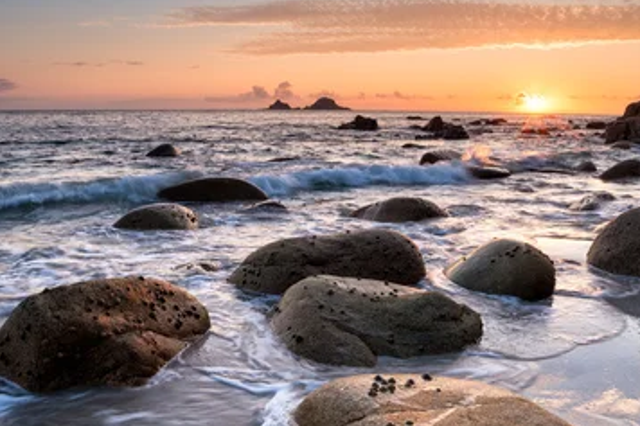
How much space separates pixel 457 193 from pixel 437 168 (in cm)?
436

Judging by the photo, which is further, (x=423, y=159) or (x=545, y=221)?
(x=423, y=159)

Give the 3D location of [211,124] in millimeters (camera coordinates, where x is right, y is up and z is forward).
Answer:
(-9069, 7296, 53554)

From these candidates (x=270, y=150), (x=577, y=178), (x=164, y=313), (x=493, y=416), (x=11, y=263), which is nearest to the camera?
(x=493, y=416)

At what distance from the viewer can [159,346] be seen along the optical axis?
184 inches

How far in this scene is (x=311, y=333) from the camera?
478 cm

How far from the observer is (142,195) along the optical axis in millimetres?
14942

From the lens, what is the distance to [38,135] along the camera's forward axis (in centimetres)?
3464

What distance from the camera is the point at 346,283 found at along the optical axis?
5421 mm

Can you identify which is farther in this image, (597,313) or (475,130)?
(475,130)

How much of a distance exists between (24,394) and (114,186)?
37.8 feet

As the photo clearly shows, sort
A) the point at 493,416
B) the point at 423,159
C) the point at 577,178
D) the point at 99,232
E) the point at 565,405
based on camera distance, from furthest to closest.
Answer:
the point at 423,159, the point at 577,178, the point at 99,232, the point at 565,405, the point at 493,416

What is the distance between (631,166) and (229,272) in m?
15.4

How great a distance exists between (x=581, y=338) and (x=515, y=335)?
508mm

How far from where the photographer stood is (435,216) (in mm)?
11059

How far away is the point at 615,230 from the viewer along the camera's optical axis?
7383 millimetres

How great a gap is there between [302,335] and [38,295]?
194cm

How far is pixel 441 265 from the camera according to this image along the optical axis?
301 inches

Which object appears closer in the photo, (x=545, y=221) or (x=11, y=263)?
(x=11, y=263)

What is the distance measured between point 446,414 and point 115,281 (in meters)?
2.93

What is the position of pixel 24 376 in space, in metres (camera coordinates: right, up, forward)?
(-1.98, -1.10, 4.23)

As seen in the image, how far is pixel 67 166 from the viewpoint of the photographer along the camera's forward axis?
19.7m

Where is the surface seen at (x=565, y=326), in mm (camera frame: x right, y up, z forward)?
(2078, -962, 5339)
